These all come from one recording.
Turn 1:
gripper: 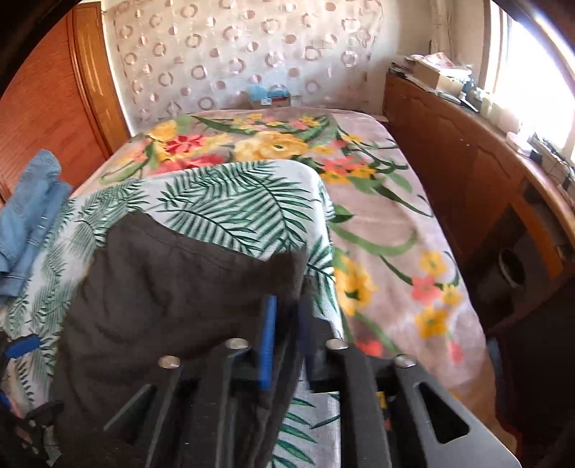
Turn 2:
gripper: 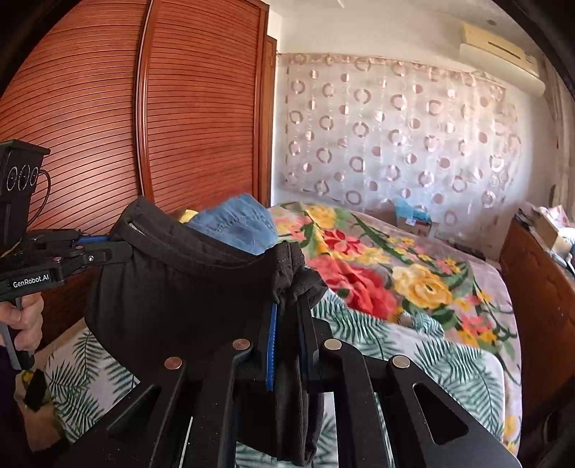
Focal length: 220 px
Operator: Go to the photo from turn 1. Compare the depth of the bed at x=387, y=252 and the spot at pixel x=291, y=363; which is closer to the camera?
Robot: Should be the spot at pixel x=291, y=363.
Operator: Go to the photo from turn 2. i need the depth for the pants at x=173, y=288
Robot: Estimated at 155 millimeters.
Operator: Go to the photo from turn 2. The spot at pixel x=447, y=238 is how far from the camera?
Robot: Looks like 1533 millimeters.
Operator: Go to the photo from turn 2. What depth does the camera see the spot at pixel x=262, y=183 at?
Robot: I'd estimate 1357 millimeters.
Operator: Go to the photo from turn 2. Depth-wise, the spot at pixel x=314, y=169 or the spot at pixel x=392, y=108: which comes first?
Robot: The spot at pixel x=392, y=108 sits closer.
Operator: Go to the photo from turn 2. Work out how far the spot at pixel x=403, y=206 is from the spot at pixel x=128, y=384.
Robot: About 1966 millimeters apart.
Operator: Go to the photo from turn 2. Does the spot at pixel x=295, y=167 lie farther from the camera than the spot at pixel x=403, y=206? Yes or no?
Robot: Yes.
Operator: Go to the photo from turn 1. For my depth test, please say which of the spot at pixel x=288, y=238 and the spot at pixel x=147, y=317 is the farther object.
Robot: The farther one is the spot at pixel x=288, y=238.
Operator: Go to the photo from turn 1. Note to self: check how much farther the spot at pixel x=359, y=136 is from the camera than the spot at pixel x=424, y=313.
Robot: Just about 474 millimeters.
